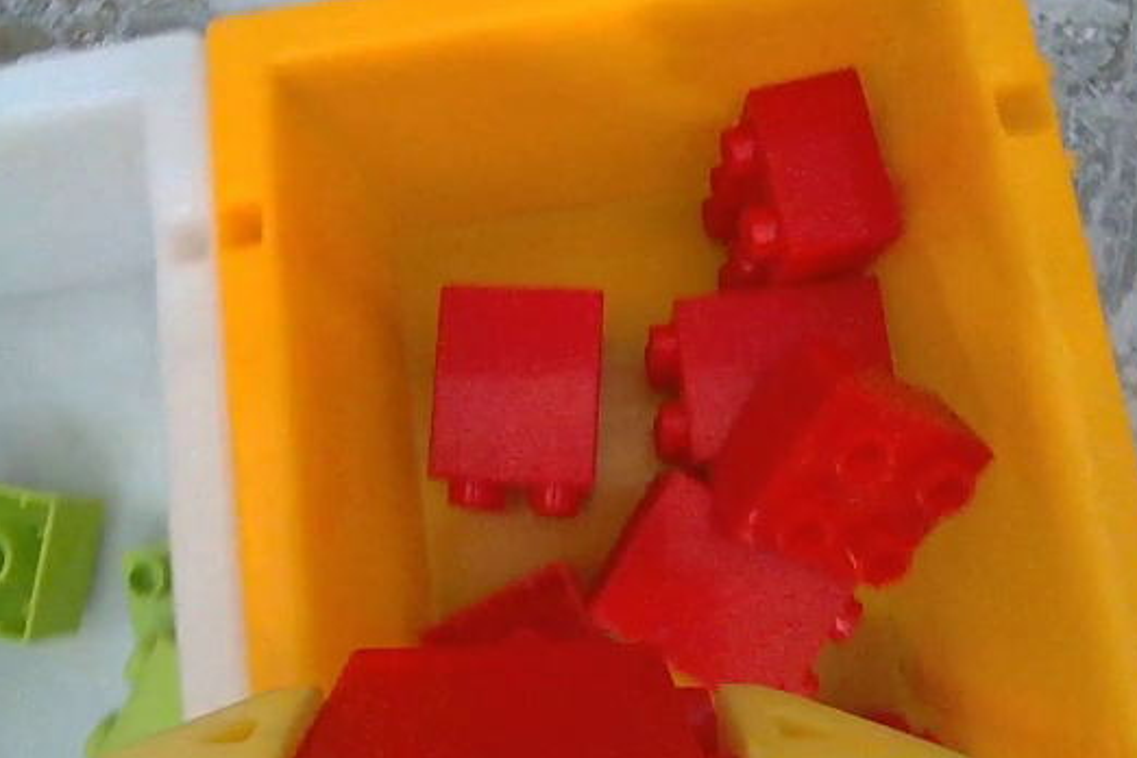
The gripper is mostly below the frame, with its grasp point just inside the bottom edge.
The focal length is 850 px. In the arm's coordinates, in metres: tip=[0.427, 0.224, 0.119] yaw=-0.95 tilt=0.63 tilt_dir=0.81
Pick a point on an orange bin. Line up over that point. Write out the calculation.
Orange bin: at (497, 129)
Where the gripper would land: (517, 734)
Gap right in the image ≈ -0.007 m
Gap up in the image ≈ 0.096 m
Image right, in the arm's axes = (cos(yaw), sin(yaw)) = (cos(-0.95), sin(-0.95)) = (0.582, -0.813)
Image up, in the arm's axes = (-sin(yaw), cos(yaw)) = (0.813, 0.582)
Move = gap right · image right + gap up · image up = -0.007 · (0.582, -0.813) + 0.096 · (0.813, 0.582) = (0.074, 0.062) m
New position = tip + move = (0.427, 0.224) + (0.074, 0.062) = (0.501, 0.286) m
Distance to move = √(0.074² + 0.062²) = 0.097 m
Lined up before the move (within 0.02 m)? 0.097 ≥ 0.02, so no
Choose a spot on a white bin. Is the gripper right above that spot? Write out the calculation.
White bin: at (14, 323)
Where the gripper would land: (517, 734)
Gap right in the image ≈ -0.136 m
Gap up in the image ≈ 0.080 m
Image right, in the arm's axes = (cos(yaw), sin(yaw)) = (cos(-0.95), sin(-0.95)) = (0.582, -0.813)
Image up, in the arm's axes = (-sin(yaw), cos(yaw)) = (0.813, 0.582)
Move = gap right · image right + gap up · image up = -0.136 · (0.582, -0.813) + 0.080 · (0.813, 0.582) = (-0.014, 0.157) m
New position = tip + move = (0.427, 0.224) + (-0.014, 0.157) = (0.413, 0.381) m
Distance to move = √((-0.014)² + 0.157²) = 0.158 m
Lined up (within 0.02 m)? 0.158 ≥ 0.02, so no
